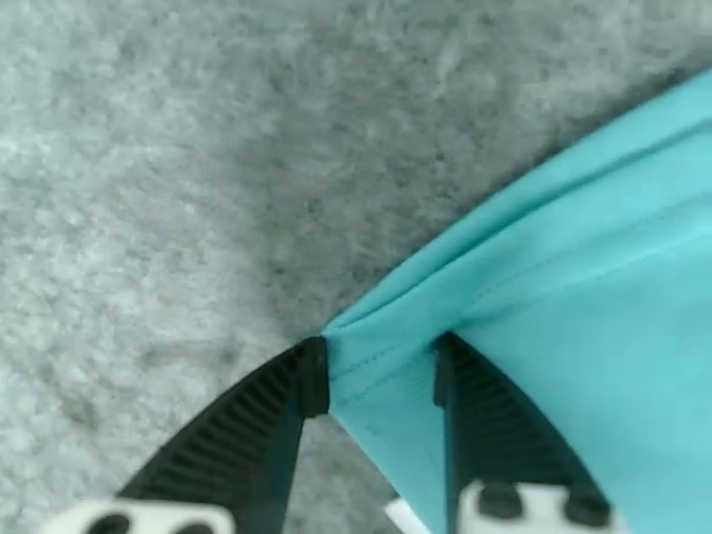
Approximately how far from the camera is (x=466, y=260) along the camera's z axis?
0.108 m

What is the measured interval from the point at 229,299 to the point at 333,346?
2.7 cm

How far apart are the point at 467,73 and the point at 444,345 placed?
0.058 meters

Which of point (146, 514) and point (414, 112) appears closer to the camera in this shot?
point (146, 514)

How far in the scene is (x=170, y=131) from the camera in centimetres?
10.4

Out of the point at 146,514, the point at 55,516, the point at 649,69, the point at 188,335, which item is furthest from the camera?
the point at 55,516

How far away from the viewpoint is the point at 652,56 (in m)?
0.100

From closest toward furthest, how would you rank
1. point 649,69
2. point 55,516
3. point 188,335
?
1. point 649,69
2. point 188,335
3. point 55,516

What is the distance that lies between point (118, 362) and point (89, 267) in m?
0.025

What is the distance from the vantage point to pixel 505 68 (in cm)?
10.1

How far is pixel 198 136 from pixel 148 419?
74 millimetres

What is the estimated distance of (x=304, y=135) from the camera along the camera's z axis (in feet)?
0.344

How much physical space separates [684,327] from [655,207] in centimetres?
3.1

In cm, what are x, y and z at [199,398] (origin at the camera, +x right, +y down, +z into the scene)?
(-3.9, 3.3, 12.8)

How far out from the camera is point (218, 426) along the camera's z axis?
95 mm

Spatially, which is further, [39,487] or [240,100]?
[39,487]

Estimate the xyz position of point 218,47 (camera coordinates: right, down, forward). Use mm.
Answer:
(-27, -43, 99)

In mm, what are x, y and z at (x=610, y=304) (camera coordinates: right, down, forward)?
(57, 8, 114)

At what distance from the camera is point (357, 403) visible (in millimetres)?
124

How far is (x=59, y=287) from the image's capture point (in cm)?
11.7

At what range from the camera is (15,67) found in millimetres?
99

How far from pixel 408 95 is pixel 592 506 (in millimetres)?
79

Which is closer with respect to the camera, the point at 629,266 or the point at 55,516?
the point at 629,266
